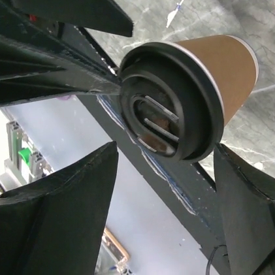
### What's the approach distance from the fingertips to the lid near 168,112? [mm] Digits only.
22

